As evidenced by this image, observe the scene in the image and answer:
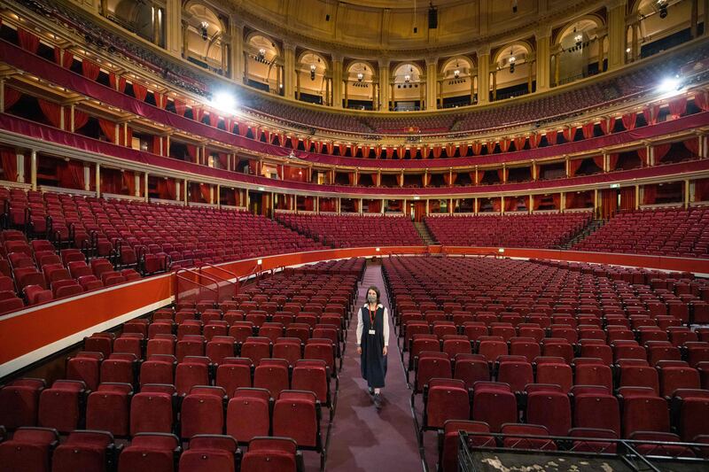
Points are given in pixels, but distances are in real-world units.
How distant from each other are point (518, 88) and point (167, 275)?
35076 mm

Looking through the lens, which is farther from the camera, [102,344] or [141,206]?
[141,206]

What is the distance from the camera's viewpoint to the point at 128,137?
1655 centimetres

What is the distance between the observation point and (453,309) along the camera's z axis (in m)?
6.90

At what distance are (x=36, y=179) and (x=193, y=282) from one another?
8901 millimetres

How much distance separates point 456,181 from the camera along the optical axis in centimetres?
3155

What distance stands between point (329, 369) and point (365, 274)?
1199cm

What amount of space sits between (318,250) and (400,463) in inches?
636

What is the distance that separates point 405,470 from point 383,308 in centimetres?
175

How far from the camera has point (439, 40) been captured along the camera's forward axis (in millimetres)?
31766

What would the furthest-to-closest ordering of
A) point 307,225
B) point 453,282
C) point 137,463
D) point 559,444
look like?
point 307,225
point 453,282
point 559,444
point 137,463

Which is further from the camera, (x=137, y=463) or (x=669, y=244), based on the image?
(x=669, y=244)

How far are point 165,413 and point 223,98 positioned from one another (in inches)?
858

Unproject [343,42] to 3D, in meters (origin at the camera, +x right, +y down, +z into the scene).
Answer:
(-1.01, -17.55, 30.67)

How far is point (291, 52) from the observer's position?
28625 millimetres

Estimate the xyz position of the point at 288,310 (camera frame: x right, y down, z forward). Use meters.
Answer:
(-1.30, 1.47, 6.64)

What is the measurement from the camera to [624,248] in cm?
1602

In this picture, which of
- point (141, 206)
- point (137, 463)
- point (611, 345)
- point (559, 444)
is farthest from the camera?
point (141, 206)

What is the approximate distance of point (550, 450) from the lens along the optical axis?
252cm

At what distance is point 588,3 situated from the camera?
25.5 m

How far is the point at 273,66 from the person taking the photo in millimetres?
30906

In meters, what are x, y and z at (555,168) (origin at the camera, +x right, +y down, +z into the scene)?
(16.15, -5.42, 27.17)

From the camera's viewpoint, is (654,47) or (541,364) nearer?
(541,364)
